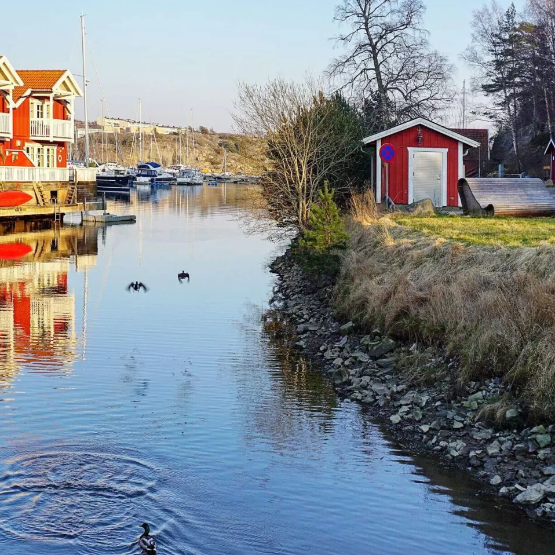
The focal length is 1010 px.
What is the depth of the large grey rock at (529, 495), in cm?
1115.6
